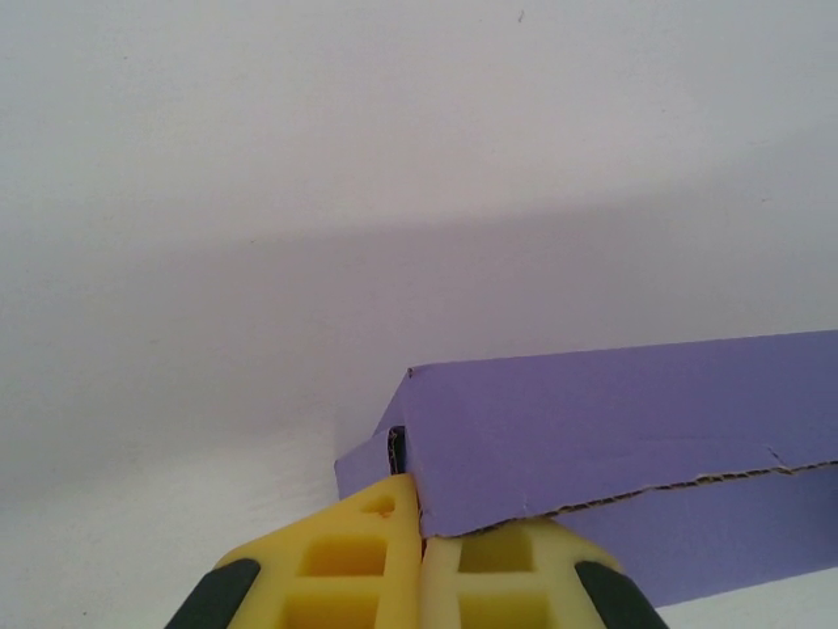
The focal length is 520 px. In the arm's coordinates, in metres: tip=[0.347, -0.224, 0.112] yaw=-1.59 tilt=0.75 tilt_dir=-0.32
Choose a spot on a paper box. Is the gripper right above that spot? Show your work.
Paper box: pixel (513, 433)
Going straight down, the gripper lands at: (355, 478)
Error right in the picture ≈ 0.018 m
Error up in the picture ≈ 0.012 m
Picture right, in the arm's axes = (cos(yaw), sin(yaw)) = (cos(-1.59), sin(-1.59)) = (-0.019, -1.000)
Picture up, in the arm's axes = (-sin(yaw), cos(yaw)) = (1.000, -0.019)
Move = error right × picture right + error up × picture up = 0.018 × (-0.019, -1.000) + 0.012 × (1.000, -0.019) = (0.012, -0.018) m
Goal = tip + move = (0.347, -0.224) + (0.012, -0.018) = (0.359, -0.242) m
Distance to move = √(0.012² + (-0.018)²) = 0.022 m
Lined up (within 0.02 m)? 0.022 ≥ 0.02, so no
